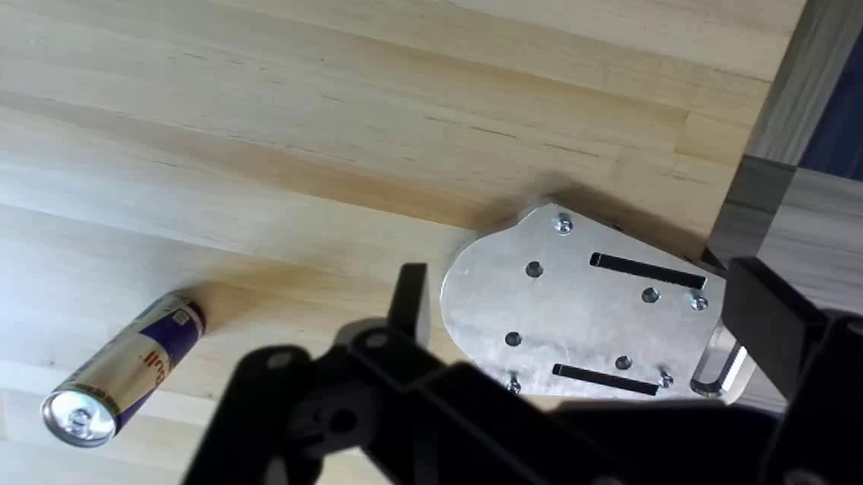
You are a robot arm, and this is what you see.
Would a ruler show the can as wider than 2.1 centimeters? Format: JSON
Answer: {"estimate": true}
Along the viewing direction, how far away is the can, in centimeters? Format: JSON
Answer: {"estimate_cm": 38.4}
